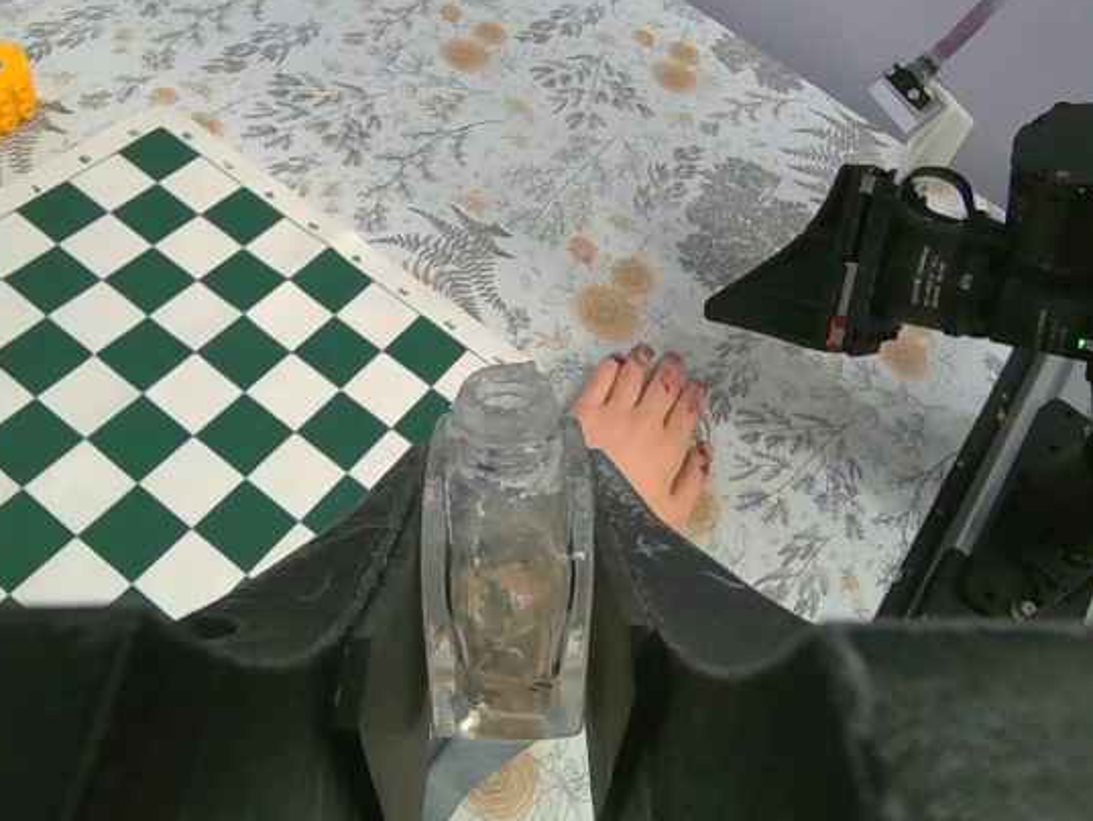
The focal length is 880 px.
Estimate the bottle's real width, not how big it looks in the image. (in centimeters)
2
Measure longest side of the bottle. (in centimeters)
5
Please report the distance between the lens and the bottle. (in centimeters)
10
